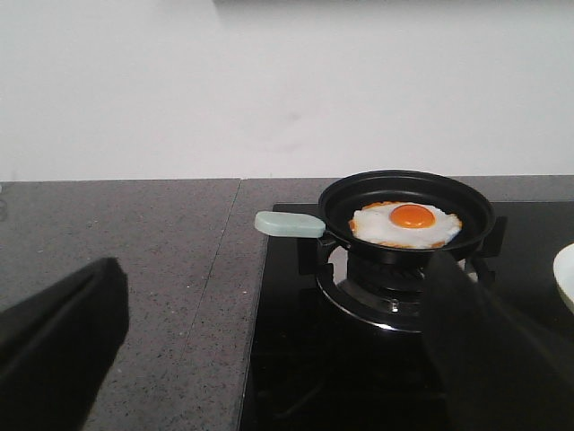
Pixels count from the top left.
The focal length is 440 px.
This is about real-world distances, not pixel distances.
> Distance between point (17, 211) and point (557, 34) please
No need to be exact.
About 32 inches.
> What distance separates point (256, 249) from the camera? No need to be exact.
About 21 inches.
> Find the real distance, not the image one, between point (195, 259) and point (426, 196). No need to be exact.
About 11 inches.
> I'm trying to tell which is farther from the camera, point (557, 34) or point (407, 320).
Point (557, 34).
